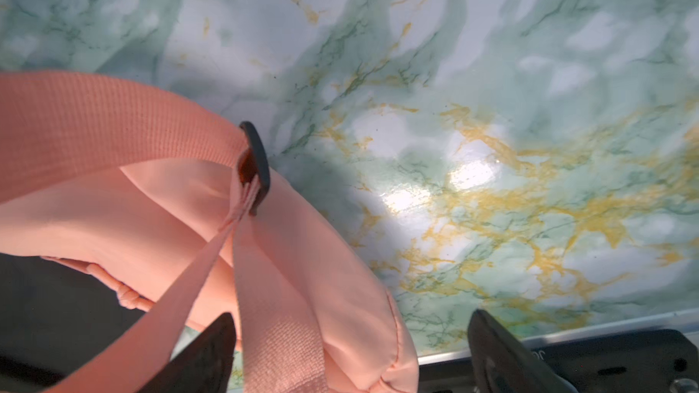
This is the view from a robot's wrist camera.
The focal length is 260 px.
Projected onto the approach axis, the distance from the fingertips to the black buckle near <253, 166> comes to 5 centimetres.
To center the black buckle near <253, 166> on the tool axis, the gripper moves 5 centimetres left and 4 centimetres up.
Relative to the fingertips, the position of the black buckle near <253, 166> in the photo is higher.
